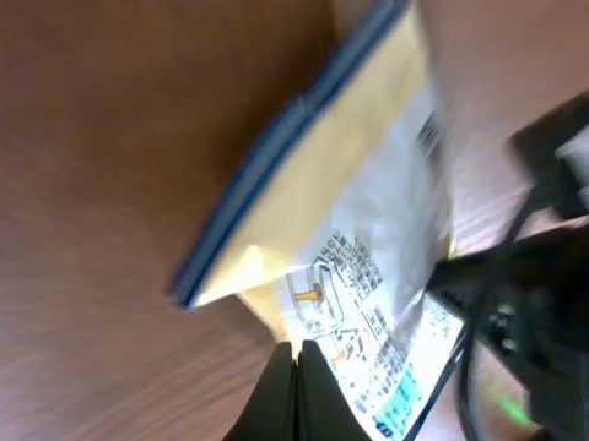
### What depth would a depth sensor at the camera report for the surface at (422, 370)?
0.276 meters

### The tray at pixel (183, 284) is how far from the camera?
not found

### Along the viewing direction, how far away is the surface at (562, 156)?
0.149 meters

